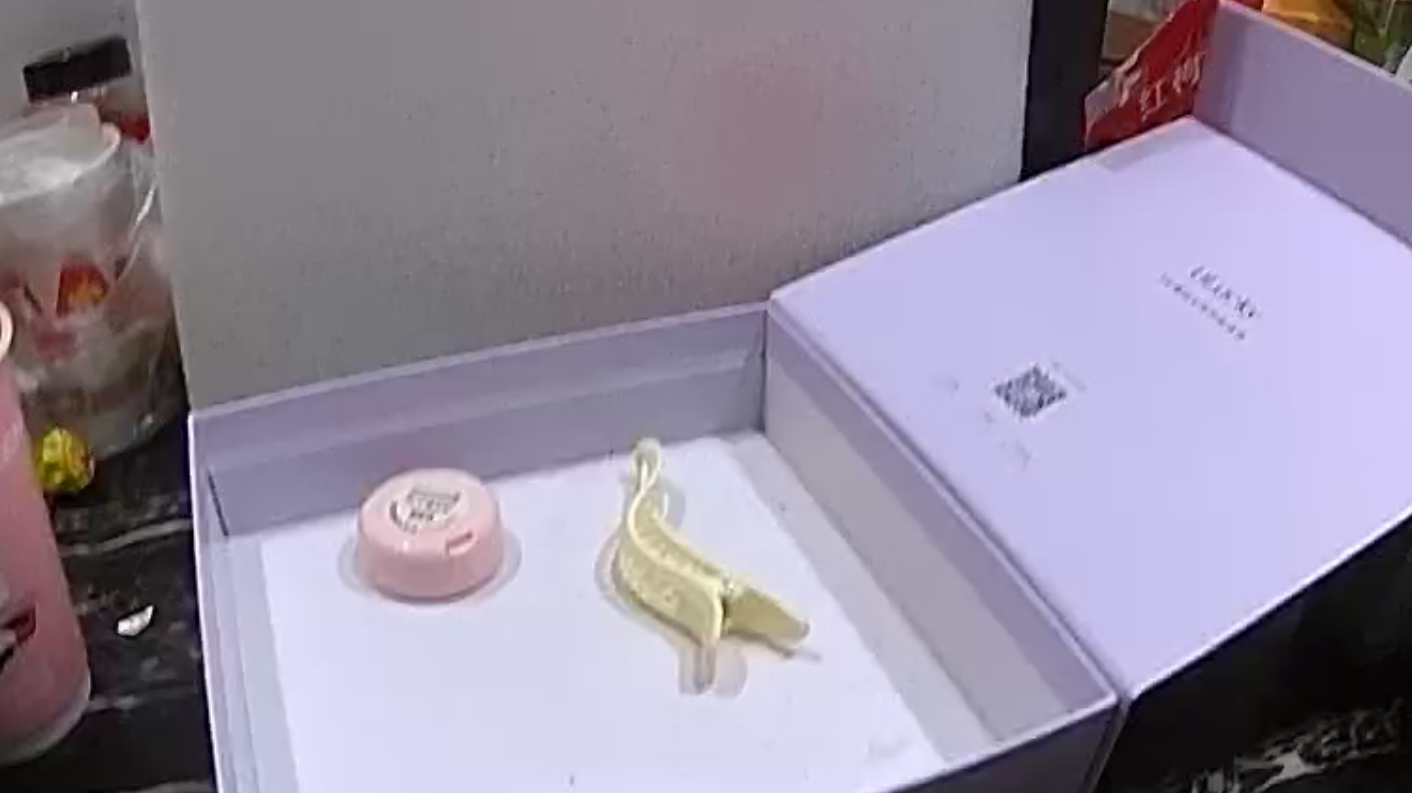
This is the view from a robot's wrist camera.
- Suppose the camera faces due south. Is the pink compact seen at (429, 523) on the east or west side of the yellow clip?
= east
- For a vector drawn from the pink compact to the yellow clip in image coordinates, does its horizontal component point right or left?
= right
